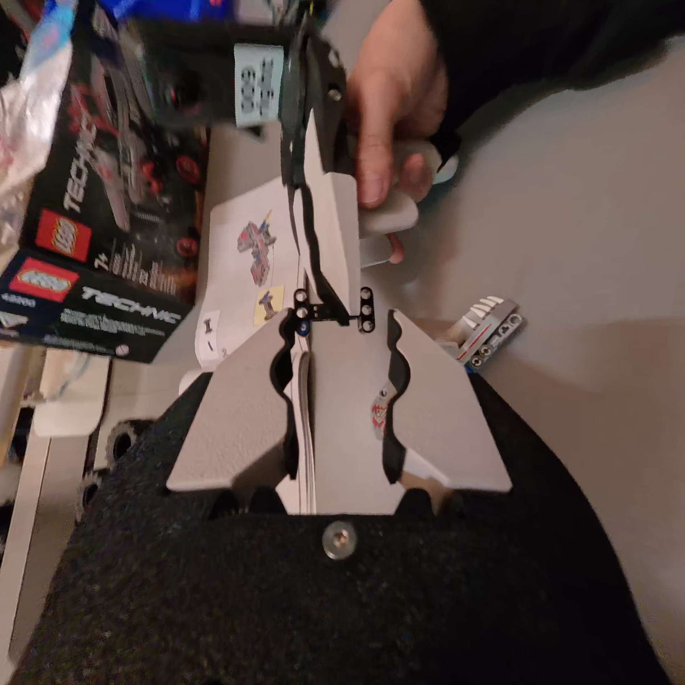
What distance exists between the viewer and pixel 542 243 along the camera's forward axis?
0.623 feet

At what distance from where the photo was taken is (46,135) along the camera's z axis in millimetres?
217

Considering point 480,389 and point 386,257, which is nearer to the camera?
point 480,389

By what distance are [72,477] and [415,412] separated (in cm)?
47.4

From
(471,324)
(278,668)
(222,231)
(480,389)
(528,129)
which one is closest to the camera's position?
(278,668)

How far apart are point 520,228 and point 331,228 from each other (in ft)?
0.47

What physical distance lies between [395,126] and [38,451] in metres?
0.59

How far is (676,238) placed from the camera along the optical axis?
0.531ft

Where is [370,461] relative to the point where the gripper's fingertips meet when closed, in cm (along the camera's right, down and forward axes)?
(2.0, 10.1, 5.7)

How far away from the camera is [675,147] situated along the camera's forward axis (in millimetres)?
170

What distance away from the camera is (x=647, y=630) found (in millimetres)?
138

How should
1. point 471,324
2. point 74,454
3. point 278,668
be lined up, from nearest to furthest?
point 278,668 → point 471,324 → point 74,454

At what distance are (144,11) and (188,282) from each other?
11.72 inches

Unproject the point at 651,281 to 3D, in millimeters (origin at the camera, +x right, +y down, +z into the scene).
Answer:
(175, -35, 163)

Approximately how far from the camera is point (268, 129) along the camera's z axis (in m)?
0.33

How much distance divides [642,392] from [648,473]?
41 millimetres

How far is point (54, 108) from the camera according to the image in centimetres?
22.2

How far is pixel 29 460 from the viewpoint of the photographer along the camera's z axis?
0.41 meters

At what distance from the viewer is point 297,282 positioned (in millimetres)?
263

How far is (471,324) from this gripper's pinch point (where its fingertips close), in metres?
0.08

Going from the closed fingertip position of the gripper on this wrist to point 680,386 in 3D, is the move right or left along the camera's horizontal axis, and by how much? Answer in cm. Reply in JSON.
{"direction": "right", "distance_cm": 17.6}

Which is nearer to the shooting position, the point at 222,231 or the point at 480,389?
the point at 480,389

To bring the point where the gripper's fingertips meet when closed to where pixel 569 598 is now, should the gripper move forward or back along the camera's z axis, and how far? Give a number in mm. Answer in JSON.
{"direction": "back", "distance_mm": 107}

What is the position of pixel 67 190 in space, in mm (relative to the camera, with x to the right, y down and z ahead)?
(-218, -121, 228)

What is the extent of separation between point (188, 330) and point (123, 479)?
0.29 meters

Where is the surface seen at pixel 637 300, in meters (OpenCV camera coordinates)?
(0.168, -0.024, 0.164)
